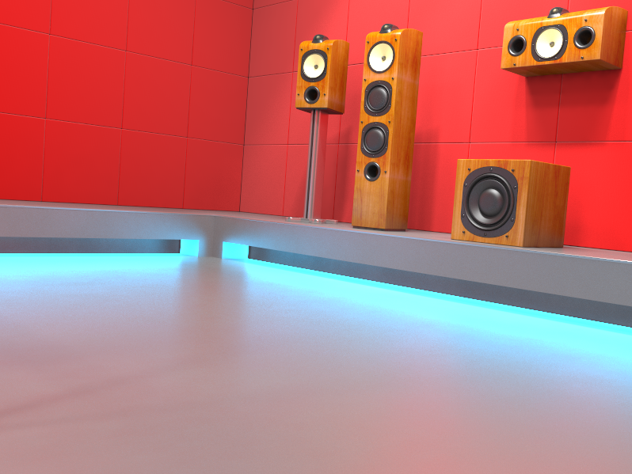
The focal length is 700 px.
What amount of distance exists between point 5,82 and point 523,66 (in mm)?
2858

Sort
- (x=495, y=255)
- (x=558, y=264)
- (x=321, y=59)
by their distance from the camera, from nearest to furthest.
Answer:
(x=558, y=264), (x=495, y=255), (x=321, y=59)

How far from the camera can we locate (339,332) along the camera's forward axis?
2058 millimetres

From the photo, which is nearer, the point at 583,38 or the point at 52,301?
the point at 52,301

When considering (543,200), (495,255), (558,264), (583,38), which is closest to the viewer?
(558,264)

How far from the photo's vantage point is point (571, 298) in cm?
276

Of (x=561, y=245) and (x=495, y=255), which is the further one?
(x=561, y=245)

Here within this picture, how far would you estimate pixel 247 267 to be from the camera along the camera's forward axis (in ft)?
12.1

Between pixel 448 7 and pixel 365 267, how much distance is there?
1559mm

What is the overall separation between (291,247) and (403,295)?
0.83 metres

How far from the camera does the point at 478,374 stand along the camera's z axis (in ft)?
5.44

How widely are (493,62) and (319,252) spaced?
1.37 m

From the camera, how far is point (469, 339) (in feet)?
6.92

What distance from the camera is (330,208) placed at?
15.0ft

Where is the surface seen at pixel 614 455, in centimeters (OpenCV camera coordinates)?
(49, 36, 116)

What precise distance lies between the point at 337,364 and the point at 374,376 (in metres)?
0.12

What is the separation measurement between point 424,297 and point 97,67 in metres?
2.66

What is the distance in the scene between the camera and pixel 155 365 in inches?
59.8

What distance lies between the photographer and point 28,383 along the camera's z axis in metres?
1.32

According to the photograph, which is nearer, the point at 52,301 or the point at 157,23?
the point at 52,301

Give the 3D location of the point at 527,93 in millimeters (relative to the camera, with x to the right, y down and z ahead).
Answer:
(1072, -725, 3563)

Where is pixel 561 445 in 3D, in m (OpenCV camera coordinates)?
(0.42, 0.35, 1.19)

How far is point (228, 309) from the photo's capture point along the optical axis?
91.3 inches
